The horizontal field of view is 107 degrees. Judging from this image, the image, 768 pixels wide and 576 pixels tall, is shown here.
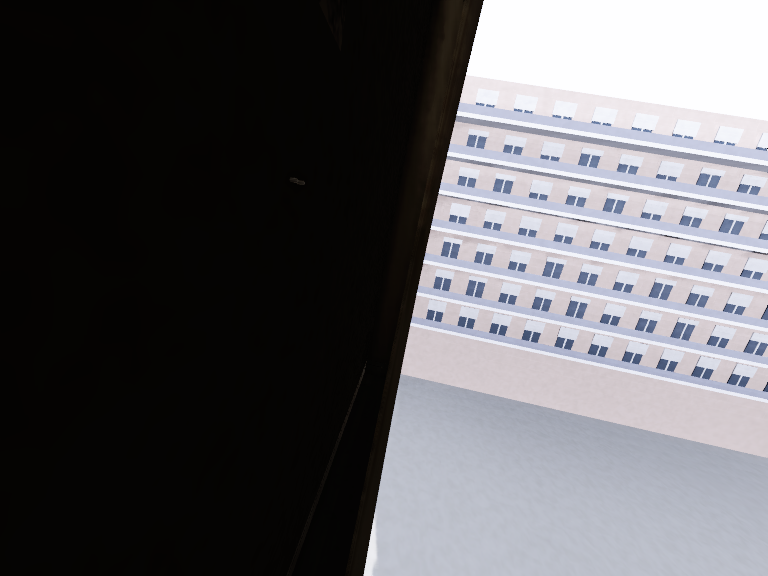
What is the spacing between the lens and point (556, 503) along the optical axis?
11.89 metres

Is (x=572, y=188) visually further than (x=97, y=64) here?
Yes

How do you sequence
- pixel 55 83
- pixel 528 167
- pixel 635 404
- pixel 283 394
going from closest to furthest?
pixel 55 83
pixel 283 394
pixel 528 167
pixel 635 404

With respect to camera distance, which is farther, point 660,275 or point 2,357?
point 660,275

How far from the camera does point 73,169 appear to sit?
12.3 centimetres

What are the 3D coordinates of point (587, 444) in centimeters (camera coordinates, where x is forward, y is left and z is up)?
(1600.3, -1139.1, -876.0)

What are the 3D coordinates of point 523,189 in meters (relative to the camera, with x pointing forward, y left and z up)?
(16.291, -7.949, 5.613)

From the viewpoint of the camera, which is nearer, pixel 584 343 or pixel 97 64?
pixel 97 64

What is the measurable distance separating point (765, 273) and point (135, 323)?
26.39 meters

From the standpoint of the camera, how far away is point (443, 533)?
32.404 ft

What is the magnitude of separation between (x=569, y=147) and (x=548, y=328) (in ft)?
34.22

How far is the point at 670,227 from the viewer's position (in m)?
15.06

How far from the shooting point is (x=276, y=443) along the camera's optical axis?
457mm

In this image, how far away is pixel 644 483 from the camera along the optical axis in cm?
1391.8

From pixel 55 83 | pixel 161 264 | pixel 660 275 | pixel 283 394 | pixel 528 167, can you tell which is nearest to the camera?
pixel 55 83

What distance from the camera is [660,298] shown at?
16.66 m

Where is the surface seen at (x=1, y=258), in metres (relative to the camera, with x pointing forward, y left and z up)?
(0.107, 0.143, 0.011)

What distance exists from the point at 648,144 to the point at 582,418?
53.075ft

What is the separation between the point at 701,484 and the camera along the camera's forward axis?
14586 mm

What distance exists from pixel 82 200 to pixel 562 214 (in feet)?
61.29

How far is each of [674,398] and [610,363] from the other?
5390 mm

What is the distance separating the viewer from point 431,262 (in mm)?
16884

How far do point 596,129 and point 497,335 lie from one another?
11942 millimetres
